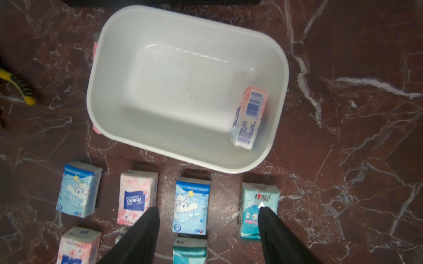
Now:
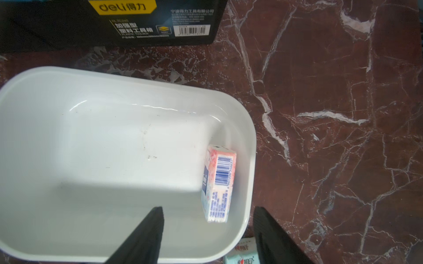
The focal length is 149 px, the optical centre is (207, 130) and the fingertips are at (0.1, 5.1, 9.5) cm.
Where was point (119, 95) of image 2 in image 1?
[177, 40]
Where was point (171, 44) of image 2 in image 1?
[222, 3]
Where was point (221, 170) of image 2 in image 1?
[252, 103]
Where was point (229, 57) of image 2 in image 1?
[272, 18]
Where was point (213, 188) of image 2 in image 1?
[243, 117]
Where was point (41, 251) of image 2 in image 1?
[117, 134]
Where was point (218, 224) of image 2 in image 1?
[243, 150]
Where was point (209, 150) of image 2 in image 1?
[244, 92]
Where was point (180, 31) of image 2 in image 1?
out of view
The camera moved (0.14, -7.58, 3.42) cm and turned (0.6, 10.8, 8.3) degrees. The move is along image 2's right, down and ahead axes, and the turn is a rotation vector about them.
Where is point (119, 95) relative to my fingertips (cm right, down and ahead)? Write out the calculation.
Same point in image 1: (177, 40)
Lens distortion: small, but non-square pixels can throw off triangulation
Depth ≈ 18.1 cm
Right of the camera ≈ -10.7 cm
Down from the camera ≈ -4.0 cm
From the fingertips = (right, down, depth) - fingertips = (-10.7, -4.0, 18.1) - (0.1, 5.1, 9.5) = (-10.8, -9.1, 8.6) cm
Would the fingertips close on that exact spot? no
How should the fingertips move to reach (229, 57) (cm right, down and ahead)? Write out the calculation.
Same point in image 1: (272, 18)
Lens distortion: small, but non-square pixels can throw off triangulation
Depth ≈ 22.1 cm
Right of the camera ≈ 3.1 cm
Down from the camera ≈ -10.1 cm
From the fingertips = (right, down, depth) - fingertips = (3.1, -10.1, 22.1) - (0.1, 5.1, 9.5) = (3.0, -15.2, 12.6) cm
Would the fingertips close on that exact spot? no
